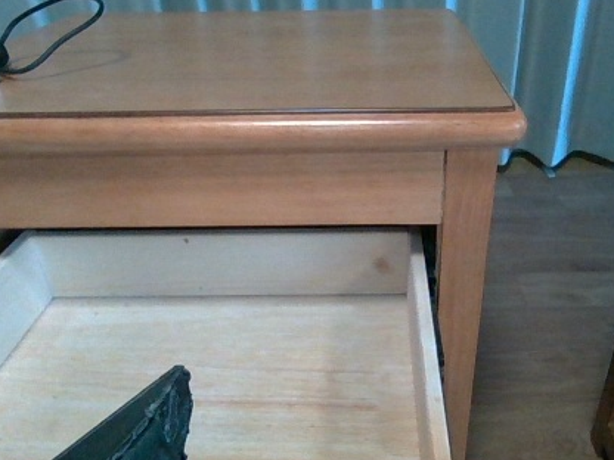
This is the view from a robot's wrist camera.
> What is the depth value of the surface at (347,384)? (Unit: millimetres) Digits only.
444
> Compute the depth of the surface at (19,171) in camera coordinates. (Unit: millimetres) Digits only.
448
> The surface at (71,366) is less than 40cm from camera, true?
No.
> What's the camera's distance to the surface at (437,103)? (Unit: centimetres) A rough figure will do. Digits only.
40
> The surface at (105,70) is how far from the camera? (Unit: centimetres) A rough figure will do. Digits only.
52
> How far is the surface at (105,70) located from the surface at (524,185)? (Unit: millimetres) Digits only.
1081
